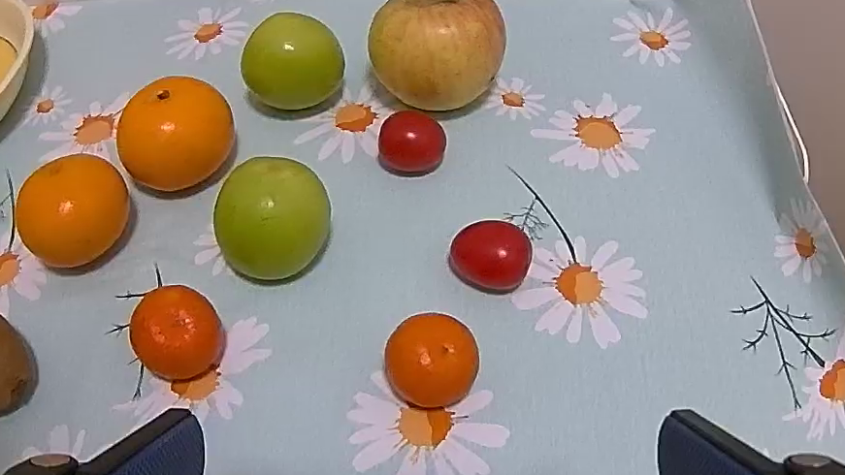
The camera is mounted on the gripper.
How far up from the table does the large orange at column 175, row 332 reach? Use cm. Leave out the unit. 3.1
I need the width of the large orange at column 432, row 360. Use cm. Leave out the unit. 3.7
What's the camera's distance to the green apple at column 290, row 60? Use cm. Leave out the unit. 36.7
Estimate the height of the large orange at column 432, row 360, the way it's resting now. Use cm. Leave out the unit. 2.9
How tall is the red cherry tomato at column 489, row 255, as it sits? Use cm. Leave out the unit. 2.4
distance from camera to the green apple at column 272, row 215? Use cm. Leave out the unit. 30.1
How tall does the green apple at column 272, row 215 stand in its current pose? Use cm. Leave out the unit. 4.6
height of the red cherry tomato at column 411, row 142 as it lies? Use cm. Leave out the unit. 2.4
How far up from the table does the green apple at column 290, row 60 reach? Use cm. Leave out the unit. 4.8
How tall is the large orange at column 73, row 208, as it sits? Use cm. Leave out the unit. 4.3
